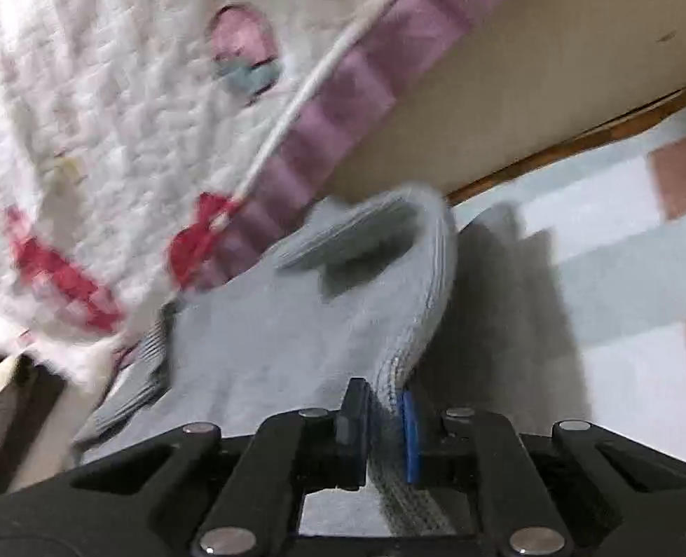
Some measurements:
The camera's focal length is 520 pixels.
Find the distance between the spot at (284, 94) and the spot at (378, 64).
[1] 124 mm
[2] 83 mm
[2]
What's the distance from my viewpoint to the spot at (280, 529)?
[1] 62 mm
[2] 43 mm
[3] 30 mm
[1]
Estimate the distance from the camera to the spot at (274, 154).
[1] 226 mm
[2] 409 mm
[3] 125 mm
[4] 69 mm
[2]
Calculate the distance from the spot at (521, 214) to the spot at (280, 529).
[1] 138 mm
[2] 292 mm
[2]
Figure out whether the spot at (436, 443) or the spot at (340, 19) is nearer the camera.
[1] the spot at (436, 443)
[2] the spot at (340, 19)
[1]
Which of the two, the spot at (378, 64) or the spot at (284, 94), is further from the camera?
[1] the spot at (284, 94)
[2] the spot at (378, 64)
[1]
Say the depth of the spot at (521, 214).
[1] 172 mm
[2] 587 mm
[3] 318 mm
[3]
How much distance lies between the spot at (274, 154) and the spot at (436, 443), point to point?
[1] 514 mm
[2] 347 mm
[2]
